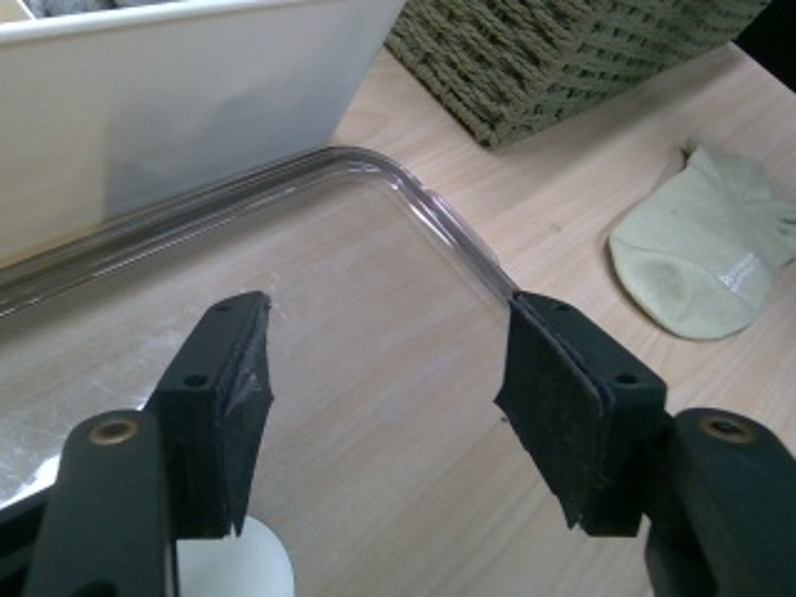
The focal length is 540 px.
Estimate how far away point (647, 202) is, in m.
0.286
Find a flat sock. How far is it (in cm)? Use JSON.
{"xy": [710, 249], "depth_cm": 28.1}
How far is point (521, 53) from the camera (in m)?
0.232
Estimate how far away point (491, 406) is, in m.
0.185
